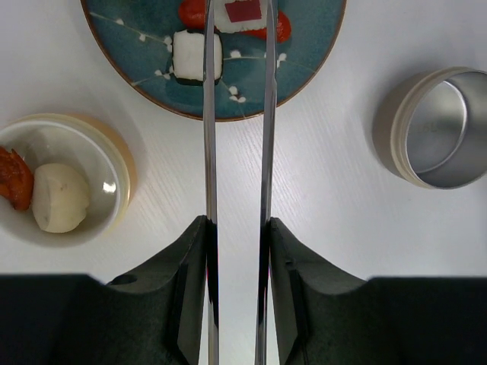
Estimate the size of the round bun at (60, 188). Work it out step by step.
Real size ≈ 5.8 cm
Edges: (60, 163), (60, 233)
Size in pixels = 233 - 163 = 70 px
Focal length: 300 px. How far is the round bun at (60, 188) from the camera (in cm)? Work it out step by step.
Distance = focal length * real size / size in pixels = 300 * 5.8 / 70 = 24.9 cm
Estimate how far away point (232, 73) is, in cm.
27.0
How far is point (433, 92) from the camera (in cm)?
31.0
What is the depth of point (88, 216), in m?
0.269
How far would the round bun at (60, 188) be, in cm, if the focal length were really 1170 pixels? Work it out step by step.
Distance = focal length * real size / size in pixels = 1170 * 5.8 / 70 = 96.9 cm
